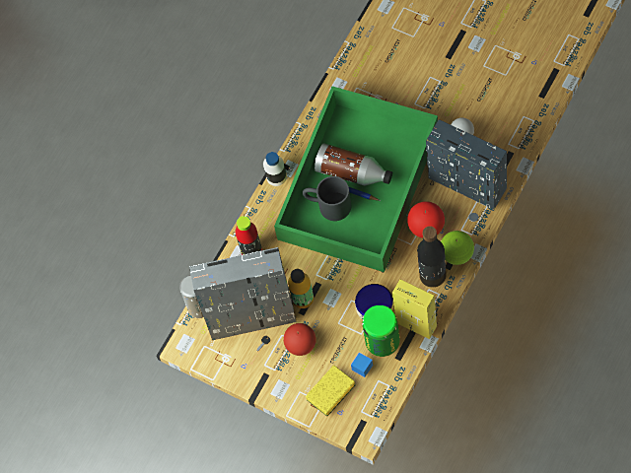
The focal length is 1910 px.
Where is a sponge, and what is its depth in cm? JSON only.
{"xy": [330, 390], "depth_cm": 418.6}
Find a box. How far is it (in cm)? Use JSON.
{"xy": [414, 308], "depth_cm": 412.2}
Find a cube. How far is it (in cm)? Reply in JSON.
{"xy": [362, 365], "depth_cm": 419.4}
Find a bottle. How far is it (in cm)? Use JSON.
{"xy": [274, 168], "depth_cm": 436.6}
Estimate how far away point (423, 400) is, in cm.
512.1
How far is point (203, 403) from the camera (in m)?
5.172
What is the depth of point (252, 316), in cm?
421.1
